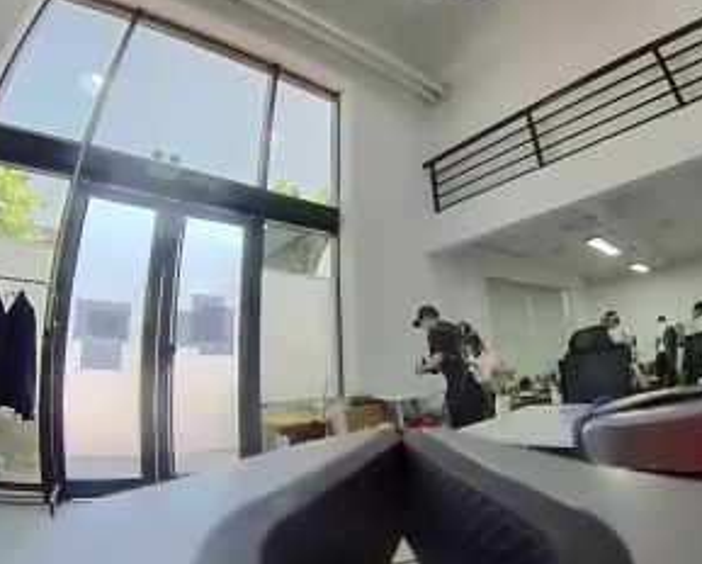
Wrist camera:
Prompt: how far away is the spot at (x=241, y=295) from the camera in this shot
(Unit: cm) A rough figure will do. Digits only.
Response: 312

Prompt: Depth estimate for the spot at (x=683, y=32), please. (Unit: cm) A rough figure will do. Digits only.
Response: 199

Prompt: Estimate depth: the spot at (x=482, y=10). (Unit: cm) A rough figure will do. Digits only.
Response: 378

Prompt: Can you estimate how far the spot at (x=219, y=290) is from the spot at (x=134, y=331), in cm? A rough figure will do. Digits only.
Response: 75

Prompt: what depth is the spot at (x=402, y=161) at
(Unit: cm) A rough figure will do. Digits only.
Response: 422

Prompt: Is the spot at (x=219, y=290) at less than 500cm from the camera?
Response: Yes

